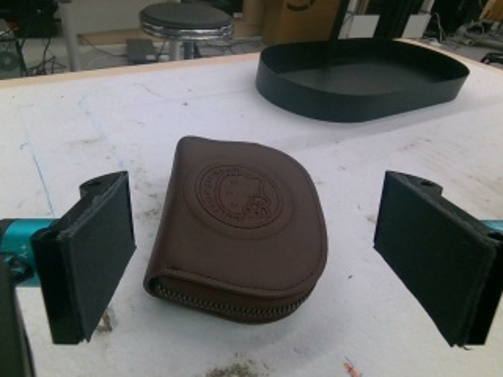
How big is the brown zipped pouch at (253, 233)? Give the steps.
Actual span ≈ 8.2 cm
Opposite edges: (163, 212), (325, 251)
Span in pixels = sqrt((325 - 163)^2 + (251 - 212)^2) = 167 px
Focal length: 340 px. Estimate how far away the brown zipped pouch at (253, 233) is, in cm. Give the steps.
Distance = focal length * actual span / span in pixels = 340 * 8.2 / 167 = 16.7 cm
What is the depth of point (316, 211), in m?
0.184
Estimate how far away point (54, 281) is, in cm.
6.9
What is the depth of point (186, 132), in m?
0.298
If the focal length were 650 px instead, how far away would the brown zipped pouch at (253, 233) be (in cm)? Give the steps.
Distance = focal length * actual span / span in pixels = 650 * 8.2 / 167 = 31.9 cm
